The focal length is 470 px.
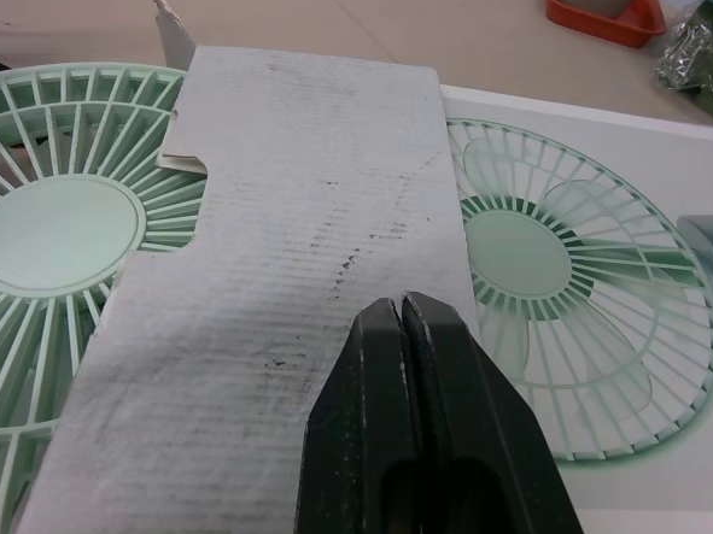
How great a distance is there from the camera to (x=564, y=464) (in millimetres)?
95

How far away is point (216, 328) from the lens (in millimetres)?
94

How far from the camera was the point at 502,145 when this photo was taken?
137 millimetres

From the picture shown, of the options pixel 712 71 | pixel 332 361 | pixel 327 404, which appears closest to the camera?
pixel 327 404

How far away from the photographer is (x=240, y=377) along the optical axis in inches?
3.55

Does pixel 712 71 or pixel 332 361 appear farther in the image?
pixel 712 71

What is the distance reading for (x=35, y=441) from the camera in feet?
0.271

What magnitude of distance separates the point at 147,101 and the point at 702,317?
15.4 cm

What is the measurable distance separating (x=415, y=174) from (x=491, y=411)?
7.4 centimetres

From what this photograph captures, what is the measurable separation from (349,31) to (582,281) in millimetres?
320

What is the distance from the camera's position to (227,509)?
73mm

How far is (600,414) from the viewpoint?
3.65 inches

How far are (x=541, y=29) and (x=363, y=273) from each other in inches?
17.17

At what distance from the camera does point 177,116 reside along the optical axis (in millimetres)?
120

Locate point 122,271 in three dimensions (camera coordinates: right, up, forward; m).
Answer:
(-0.046, -0.001, 0.094)

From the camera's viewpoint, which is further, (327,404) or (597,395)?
(597,395)

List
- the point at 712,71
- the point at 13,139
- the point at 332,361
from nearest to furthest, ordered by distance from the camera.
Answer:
the point at 332,361
the point at 13,139
the point at 712,71

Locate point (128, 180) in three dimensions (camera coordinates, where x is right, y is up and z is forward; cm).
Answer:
(-5.4, 2.1, 11.3)

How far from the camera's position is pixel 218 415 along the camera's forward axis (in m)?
0.084

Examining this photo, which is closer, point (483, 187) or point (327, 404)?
point (327, 404)

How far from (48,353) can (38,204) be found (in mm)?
37

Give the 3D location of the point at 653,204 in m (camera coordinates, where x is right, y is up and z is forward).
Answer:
(0.085, 0.018, 0.135)

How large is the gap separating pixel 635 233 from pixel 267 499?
113mm
